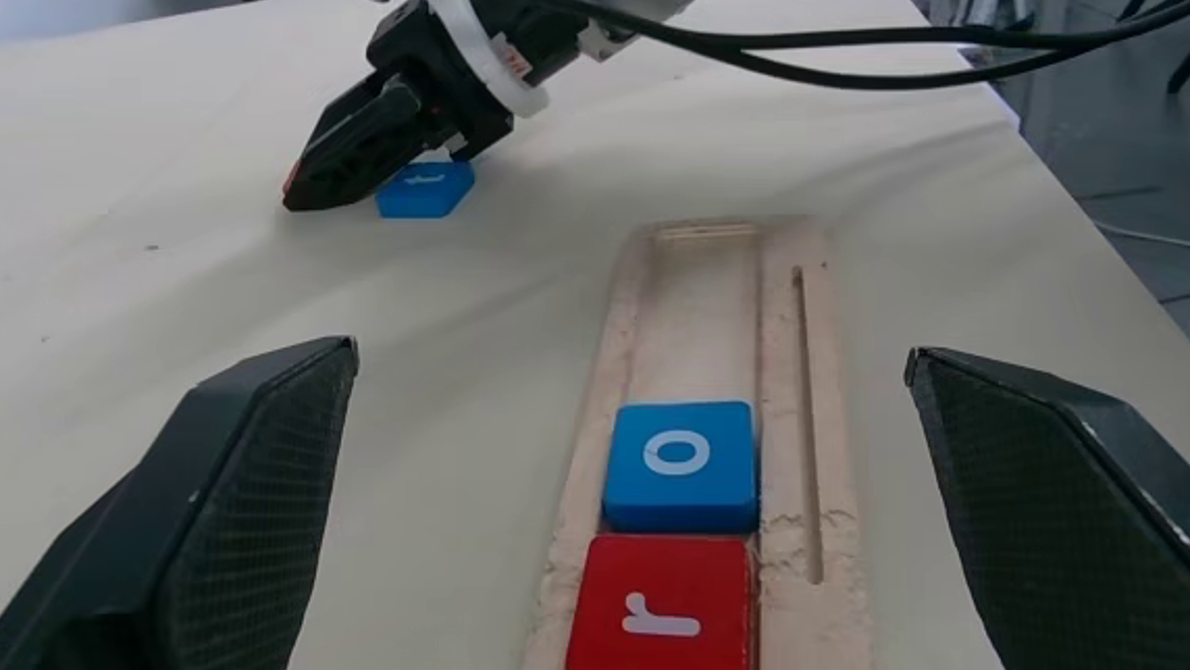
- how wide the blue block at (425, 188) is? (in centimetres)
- 3.4 cm
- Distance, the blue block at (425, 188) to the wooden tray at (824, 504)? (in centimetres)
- 20.3 cm
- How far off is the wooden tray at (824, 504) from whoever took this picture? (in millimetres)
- 158 mm
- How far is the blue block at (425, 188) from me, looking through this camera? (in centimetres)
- 31.0 cm
